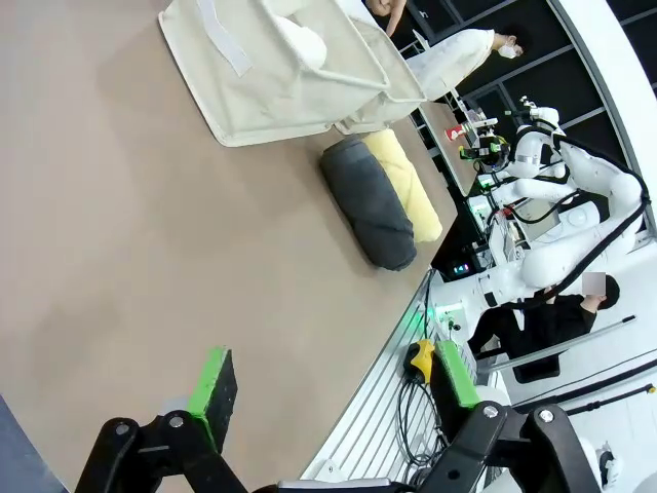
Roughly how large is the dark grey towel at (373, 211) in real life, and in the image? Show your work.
True size ≈ 20.4 cm
Endpoints: (337, 144), (404, 267)
Size in pixels = sqrt((404 - 337)^2 + (267 - 144)^2) = 140 px
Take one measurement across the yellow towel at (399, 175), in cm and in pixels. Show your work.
True size ≈ 22.0 cm
Endpoints: (377, 133), (433, 240)
Size in pixels = sqrt((433 - 377)^2 + (240 - 133)^2) = 121 px
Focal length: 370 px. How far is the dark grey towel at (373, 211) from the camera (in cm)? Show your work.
Distance = focal length * true size / size in pixels = 370 * 20.4 / 140 = 53.9 cm
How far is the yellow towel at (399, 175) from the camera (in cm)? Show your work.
Distance = focal length * true size / size in pixels = 370 * 22.0 / 121 = 67.3 cm
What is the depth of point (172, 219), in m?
0.312
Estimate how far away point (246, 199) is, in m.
0.397
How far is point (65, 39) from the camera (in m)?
0.257
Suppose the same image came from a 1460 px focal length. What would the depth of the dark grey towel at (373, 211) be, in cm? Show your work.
Distance = focal length * true size / size in pixels = 1460 * 20.4 / 140 = 212.7 cm
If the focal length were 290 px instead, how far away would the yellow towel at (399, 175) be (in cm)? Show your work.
Distance = focal length * true size / size in pixels = 290 * 22.0 / 121 = 52.7 cm
